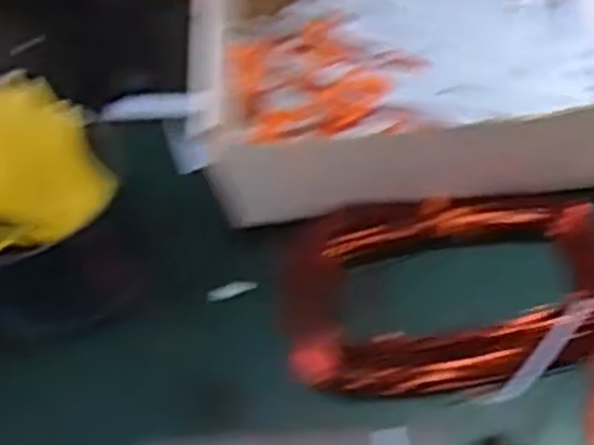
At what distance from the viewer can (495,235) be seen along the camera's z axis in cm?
51.6

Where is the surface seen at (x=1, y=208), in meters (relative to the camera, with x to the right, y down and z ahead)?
(-0.151, -0.005, 0.541)

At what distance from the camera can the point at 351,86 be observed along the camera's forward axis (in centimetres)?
54.3

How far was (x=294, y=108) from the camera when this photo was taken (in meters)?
0.565

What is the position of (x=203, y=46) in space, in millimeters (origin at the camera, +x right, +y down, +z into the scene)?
(-46, -98, 532)

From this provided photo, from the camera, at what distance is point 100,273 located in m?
0.529

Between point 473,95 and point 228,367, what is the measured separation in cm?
22.3

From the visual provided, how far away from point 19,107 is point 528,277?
0.970 ft

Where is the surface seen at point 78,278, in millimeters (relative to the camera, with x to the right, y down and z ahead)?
(-111, 32, 523)

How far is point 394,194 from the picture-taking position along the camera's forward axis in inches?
21.25

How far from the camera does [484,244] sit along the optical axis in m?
0.516

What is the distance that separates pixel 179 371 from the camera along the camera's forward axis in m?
0.528

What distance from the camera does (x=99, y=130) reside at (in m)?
0.516

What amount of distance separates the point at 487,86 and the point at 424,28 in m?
0.056

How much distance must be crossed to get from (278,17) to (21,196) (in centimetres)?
20.5

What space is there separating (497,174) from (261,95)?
0.153 m

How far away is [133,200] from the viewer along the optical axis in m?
0.522

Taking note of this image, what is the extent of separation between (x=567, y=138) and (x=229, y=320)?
228 millimetres
